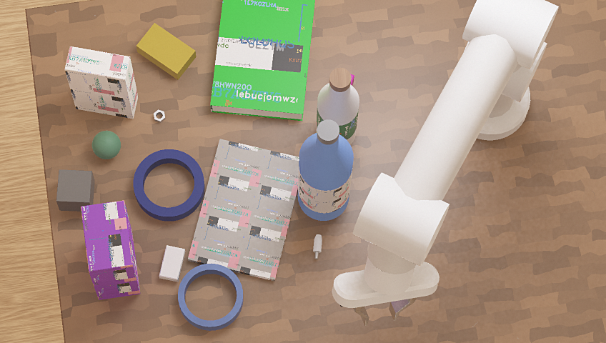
range to the bottle at (324, 173) ... 9.0ft
depth to the surface at (454, 326) ... 9.5ft
the block at (74, 189) depth (from camera) ... 9.5ft
the surface at (126, 88) z-depth ... 9.4ft
